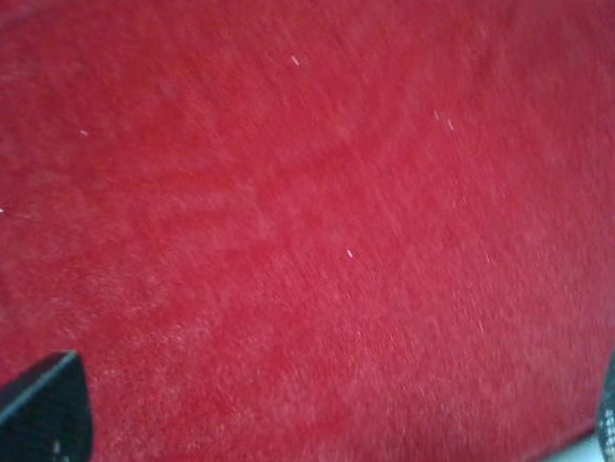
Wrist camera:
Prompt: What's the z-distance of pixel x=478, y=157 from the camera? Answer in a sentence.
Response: That's 0.351 meters.

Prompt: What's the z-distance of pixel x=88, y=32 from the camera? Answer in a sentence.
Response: That's 0.360 meters.

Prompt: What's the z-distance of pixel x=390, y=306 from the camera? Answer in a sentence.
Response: That's 0.331 meters.

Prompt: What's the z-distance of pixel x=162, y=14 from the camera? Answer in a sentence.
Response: That's 0.364 meters.

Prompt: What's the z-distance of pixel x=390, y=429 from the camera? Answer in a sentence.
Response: That's 0.317 meters.

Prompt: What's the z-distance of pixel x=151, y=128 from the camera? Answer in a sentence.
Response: That's 0.349 meters.

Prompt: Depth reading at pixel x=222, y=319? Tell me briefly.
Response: Estimated at 0.327 meters.

